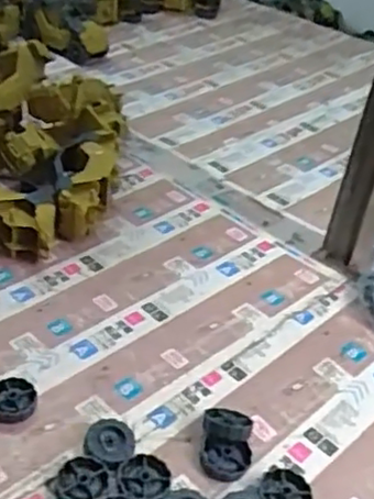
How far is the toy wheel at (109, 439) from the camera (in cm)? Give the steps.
Edges: (82, 442), (135, 441)
Real size ~ 4.0 cm
Size in pixels = sqrt((135 - 82)**2 + (442 - 441)**2) = 53 px
Focal length ~ 710 px
Distance from the camera = focal length * real size / size in pixels = 710 * 4.0 / 53 = 53.6 cm
